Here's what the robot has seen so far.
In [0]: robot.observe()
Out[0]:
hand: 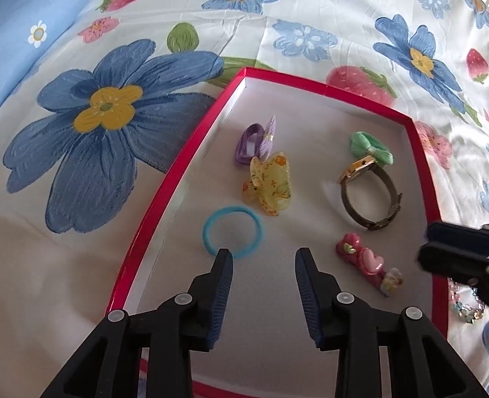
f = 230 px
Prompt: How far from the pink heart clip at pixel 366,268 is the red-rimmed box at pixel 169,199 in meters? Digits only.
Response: 0.144

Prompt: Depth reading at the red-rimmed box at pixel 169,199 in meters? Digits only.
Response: 0.156

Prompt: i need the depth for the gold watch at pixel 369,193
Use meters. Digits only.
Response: 0.183

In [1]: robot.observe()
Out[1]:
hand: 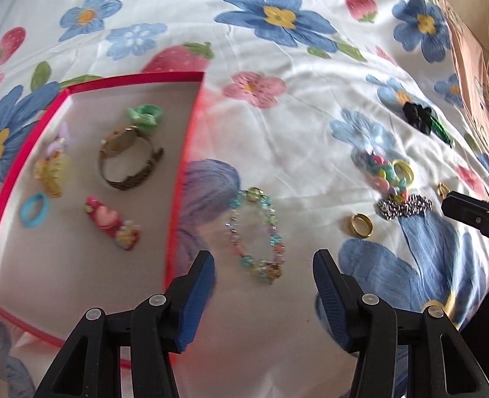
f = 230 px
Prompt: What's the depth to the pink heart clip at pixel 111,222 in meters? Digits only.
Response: 0.156

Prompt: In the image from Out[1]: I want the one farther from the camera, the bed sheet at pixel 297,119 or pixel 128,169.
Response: bed sheet at pixel 297,119

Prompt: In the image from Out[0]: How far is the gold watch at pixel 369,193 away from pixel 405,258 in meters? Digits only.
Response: 0.066

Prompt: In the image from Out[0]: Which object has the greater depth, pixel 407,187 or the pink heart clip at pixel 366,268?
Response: pixel 407,187

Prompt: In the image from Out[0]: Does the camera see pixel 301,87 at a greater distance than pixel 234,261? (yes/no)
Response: Yes

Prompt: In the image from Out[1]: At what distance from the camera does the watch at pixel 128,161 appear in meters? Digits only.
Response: 0.200

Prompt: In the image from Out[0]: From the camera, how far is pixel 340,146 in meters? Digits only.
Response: 0.211

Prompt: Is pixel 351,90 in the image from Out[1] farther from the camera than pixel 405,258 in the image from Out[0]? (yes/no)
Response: Yes

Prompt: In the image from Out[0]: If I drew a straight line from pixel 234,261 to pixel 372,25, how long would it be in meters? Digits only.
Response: 0.533

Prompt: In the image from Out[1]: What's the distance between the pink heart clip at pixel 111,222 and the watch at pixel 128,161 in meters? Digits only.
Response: 0.069

